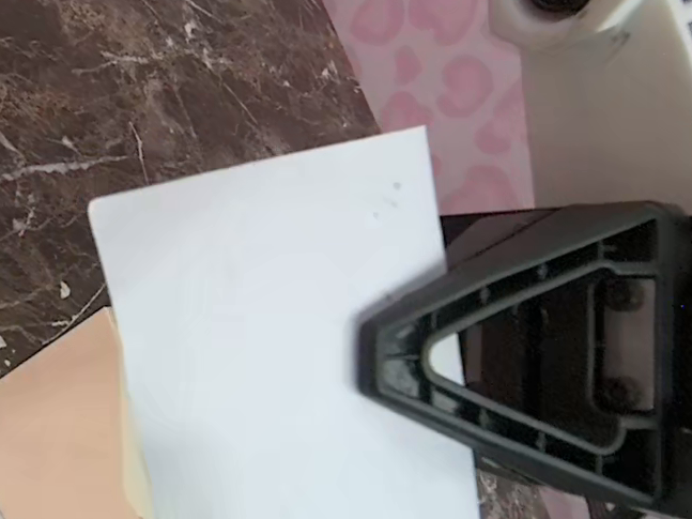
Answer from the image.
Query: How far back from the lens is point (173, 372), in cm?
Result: 12.6 centimeters
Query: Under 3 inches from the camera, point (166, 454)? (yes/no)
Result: no
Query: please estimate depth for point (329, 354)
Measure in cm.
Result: 15.2 centimeters
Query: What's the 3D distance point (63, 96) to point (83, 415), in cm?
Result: 18.1 centimeters
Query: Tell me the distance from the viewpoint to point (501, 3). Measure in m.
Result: 0.215 meters
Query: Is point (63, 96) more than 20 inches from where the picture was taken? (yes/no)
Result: no
